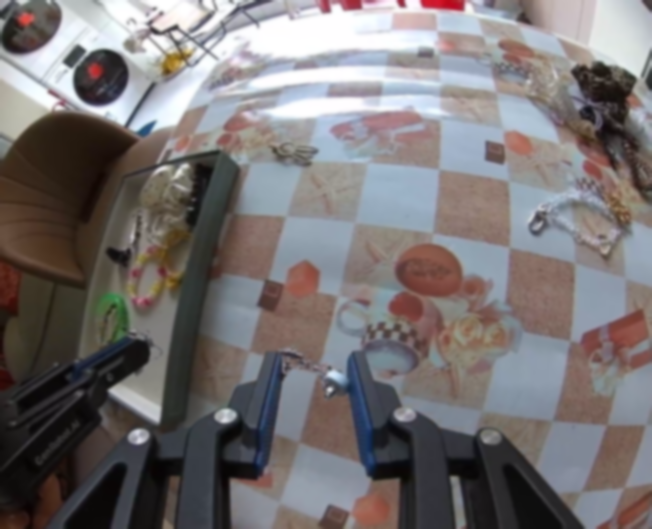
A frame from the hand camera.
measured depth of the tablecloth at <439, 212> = 0.226 m
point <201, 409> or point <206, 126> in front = point <201, 409>
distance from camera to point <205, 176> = 0.303 m
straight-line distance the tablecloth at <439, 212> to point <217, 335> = 0.227 m
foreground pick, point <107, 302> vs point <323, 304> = point <323, 304>
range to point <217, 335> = 0.255 m
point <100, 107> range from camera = 1.417 m
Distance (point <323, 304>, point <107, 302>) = 0.300 m
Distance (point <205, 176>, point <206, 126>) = 0.120 m
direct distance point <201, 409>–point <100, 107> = 2.345 m
